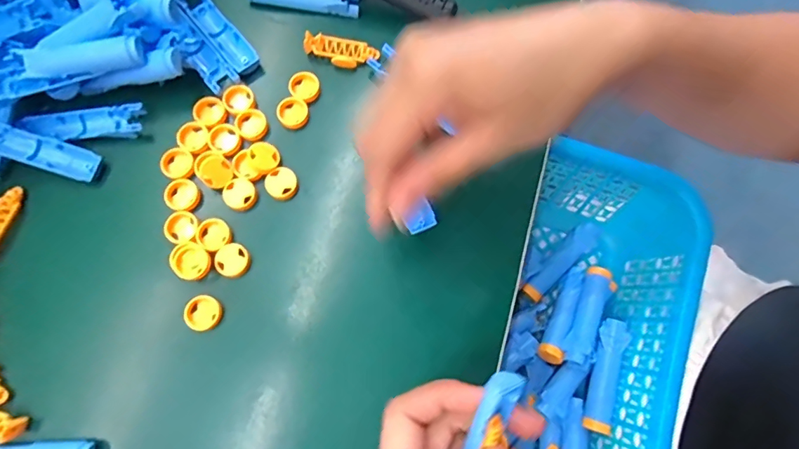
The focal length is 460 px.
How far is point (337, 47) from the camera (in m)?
0.299
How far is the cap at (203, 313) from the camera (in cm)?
26.7
